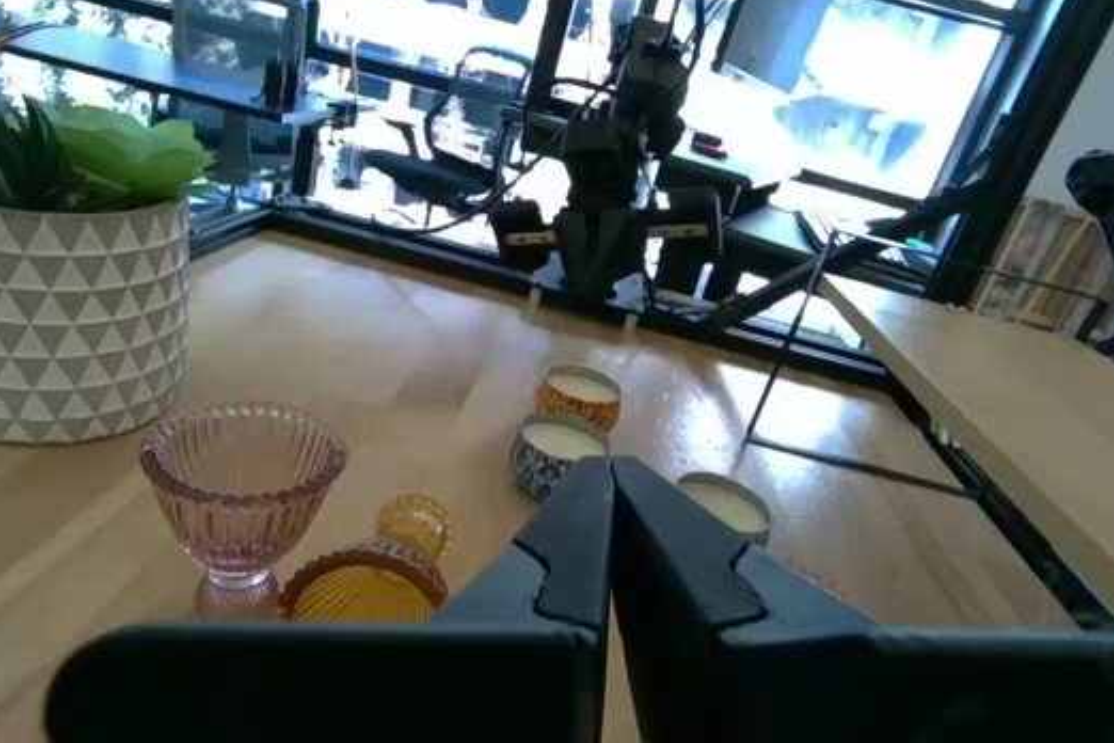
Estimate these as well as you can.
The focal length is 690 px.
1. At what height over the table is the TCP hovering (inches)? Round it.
7
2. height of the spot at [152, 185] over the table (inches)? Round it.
5
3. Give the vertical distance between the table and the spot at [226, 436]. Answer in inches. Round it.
3
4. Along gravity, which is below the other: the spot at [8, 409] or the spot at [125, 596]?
spot at [125, 596]
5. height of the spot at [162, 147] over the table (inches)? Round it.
6
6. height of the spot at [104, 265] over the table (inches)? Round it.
4
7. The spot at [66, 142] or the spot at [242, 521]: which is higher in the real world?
spot at [66, 142]
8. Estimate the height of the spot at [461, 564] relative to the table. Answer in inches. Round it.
0
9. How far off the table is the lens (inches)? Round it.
9
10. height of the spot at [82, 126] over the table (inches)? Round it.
6
